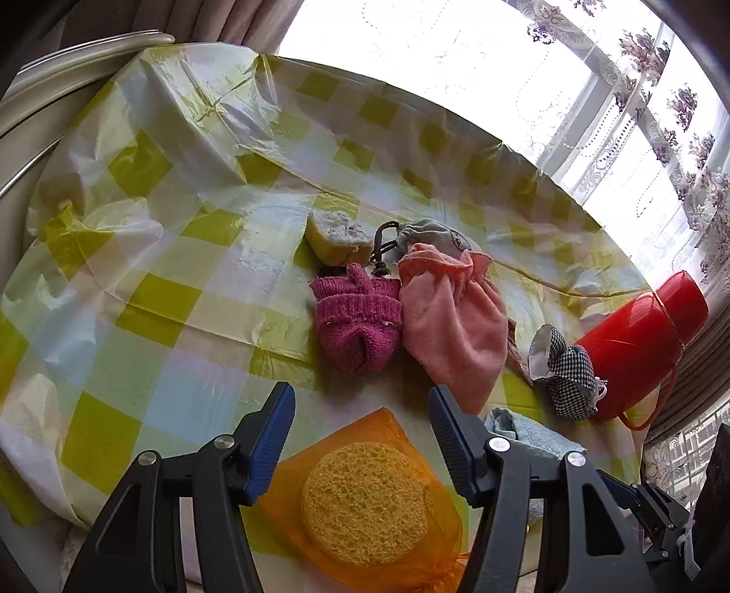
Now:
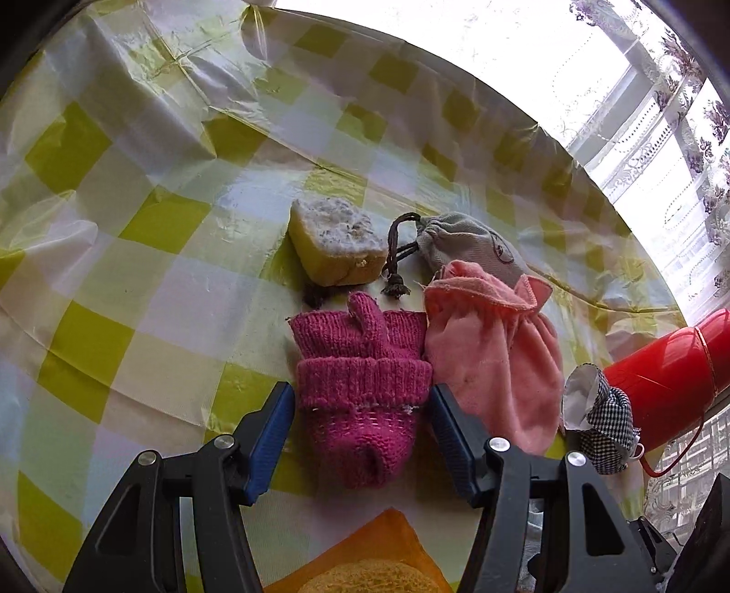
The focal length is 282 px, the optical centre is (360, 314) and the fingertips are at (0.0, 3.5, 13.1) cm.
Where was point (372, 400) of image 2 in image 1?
[363, 316]
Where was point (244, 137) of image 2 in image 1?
[266, 168]
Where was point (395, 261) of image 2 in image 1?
[380, 253]
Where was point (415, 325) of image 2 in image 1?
[392, 285]
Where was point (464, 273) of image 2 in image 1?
[421, 249]
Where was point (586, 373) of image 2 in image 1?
[545, 333]
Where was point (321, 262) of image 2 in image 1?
[329, 250]
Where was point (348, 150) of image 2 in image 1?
[344, 177]
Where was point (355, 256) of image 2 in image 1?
[351, 245]
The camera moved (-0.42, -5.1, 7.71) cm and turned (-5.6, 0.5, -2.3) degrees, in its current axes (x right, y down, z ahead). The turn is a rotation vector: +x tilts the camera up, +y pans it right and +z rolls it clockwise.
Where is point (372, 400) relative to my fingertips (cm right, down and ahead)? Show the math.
In image 1: (363, 316)
Lens distortion: small
Without the rotation = (363, 316) rotated by (5.6, -0.5, 2.3) degrees = (361, 288)
Disparity in y = 288 − 400 = -112 px
Pixels from centre = 288 − 314 = -26 px
Depth = (focal length × move down − pixels from centre × move ahead) ÷ disparity = (282 × (-5.1) − (-26) × 7.71) ÷ (-112) = (-1438.2 − (-200.46)) ÷ (-112) = -1237.74 ÷ (-112) = 11.1 cm
Right of the camera = (x − centre x) × depth ÷ focal length = (372 − 360) × 11.1 ÷ 282 = 0.5 cm
Down from the camera = (y − centre y) × depth ÷ focal length = (400 − 314) × 11.1 ÷ 282 = 3.4 cm
From the fingertips = (right, down, depth) − fingertips = (0.5, 3.4, 11.1) − (0.0, 3.5, 13.1) = (0.5, -0.1, -2.0) cm
Would the fingertips close on that exact spot? yes
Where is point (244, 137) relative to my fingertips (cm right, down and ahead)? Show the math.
In image 1: (266, 168)
Lens distortion: too large to triangulate
Depth by eye ≈ 20.7 cm
Right of the camera ≈ -10.7 cm
Down from the camera ≈ -16.4 cm
From the fingertips = (right, down, depth) − fingertips = (-10.7, -16.4, 20.7) − (0.0, 3.5, 13.1) = (-10.7, -19.9, 7.6) cm
Would the fingertips close on that exact spot? no
